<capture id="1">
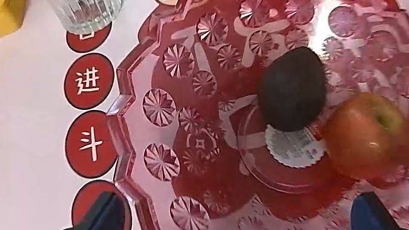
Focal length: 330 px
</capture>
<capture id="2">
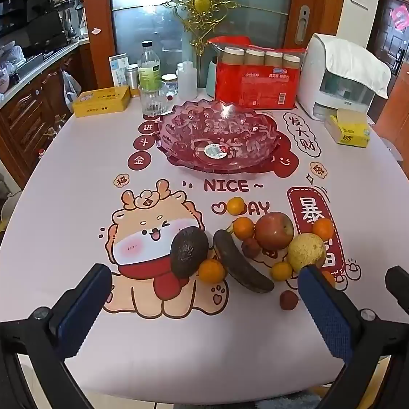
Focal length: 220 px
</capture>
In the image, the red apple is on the right.
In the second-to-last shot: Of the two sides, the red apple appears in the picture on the right.
